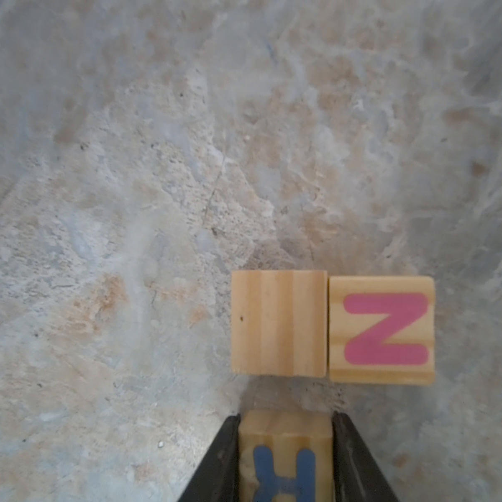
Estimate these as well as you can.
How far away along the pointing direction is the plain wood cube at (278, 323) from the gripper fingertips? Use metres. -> 0.008 m
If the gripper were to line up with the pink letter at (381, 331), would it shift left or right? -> right
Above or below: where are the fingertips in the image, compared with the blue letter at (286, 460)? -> above
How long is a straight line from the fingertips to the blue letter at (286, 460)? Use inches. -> 0.7 in
